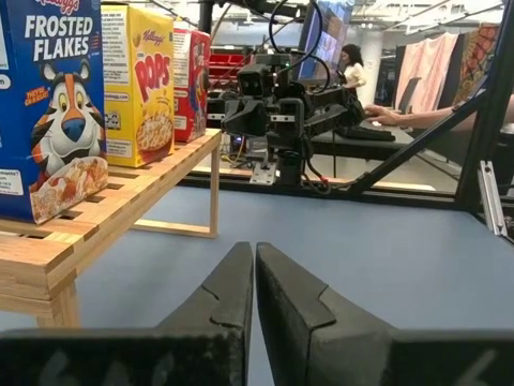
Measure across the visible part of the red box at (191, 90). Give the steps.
Actual size ≈ 11.3 cm
Endpoints: (191, 31), (191, 139)
Size in pixels = 139 − 31 = 108 px
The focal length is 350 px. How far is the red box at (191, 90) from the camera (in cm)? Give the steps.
Depth = focal length × actual size / size in pixels = 350 × 11.3 / 108 = 36.6 cm
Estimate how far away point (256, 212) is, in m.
0.650
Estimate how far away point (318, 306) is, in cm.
6.5
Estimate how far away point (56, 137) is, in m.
0.176
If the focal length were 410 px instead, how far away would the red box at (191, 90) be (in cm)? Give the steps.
Depth = focal length × actual size / size in pixels = 410 × 11.3 / 108 = 42.9 cm
